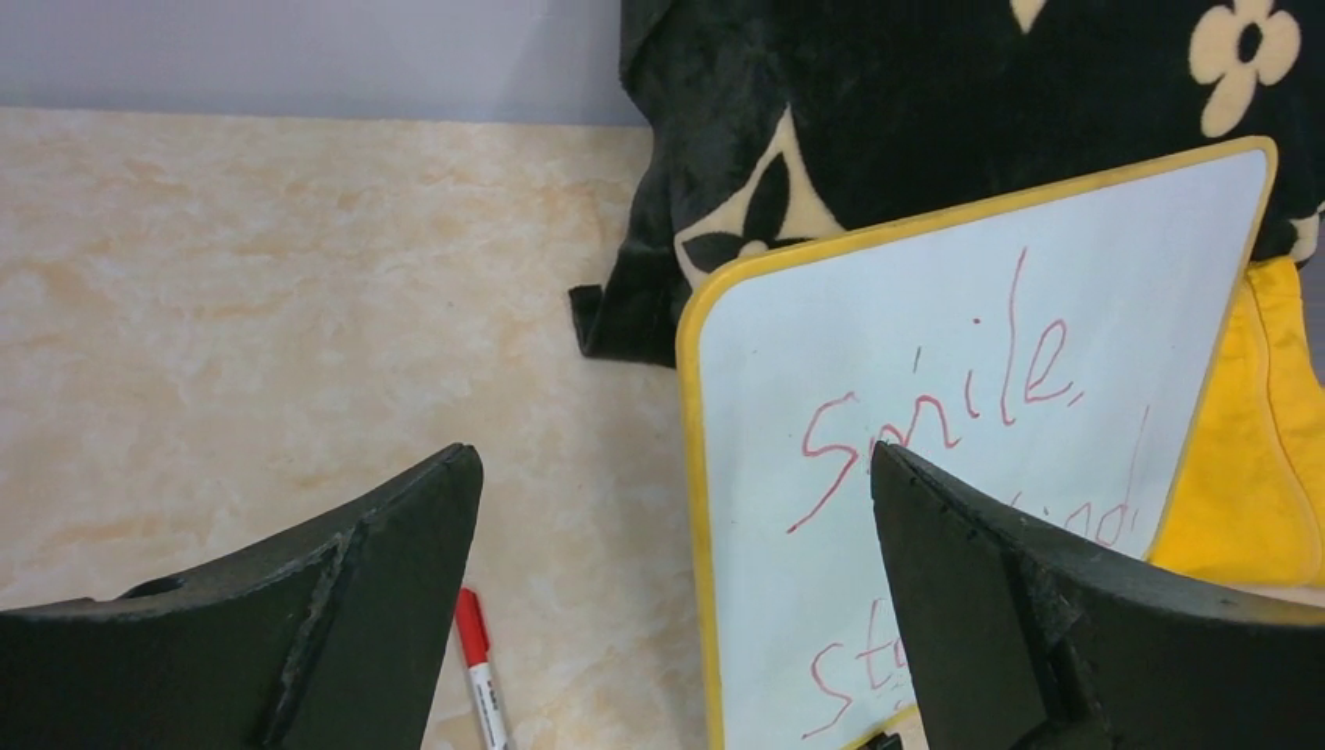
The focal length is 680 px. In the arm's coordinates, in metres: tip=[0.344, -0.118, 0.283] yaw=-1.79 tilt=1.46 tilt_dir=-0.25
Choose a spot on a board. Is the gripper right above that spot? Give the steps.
Board: at (969, 299)
Going straight down, the gripper lands at: (577, 679)
Offset right in the picture ≈ 0.129 m
Offset up in the picture ≈ 0.106 m
Picture right, in the arm's axes = (cos(yaw), sin(yaw)) = (cos(-1.79), sin(-1.79)) = (-0.217, -0.976)
Picture up, in the arm's axes = (-sin(yaw), cos(yaw)) = (0.976, -0.217)
Move = offset right · picture right + offset up · picture up = 0.129 · (-0.217, -0.976) + 0.106 · (0.976, -0.217) = (0.075, -0.149) m
Goal = tip + move = (0.344, -0.118) + (0.075, -0.149) = (0.419, -0.267) m
Length of the move = √(0.075² + (-0.149)²) = 0.167 m
Lined up (within 0.02 m)? 0.167 ≥ 0.02, so no
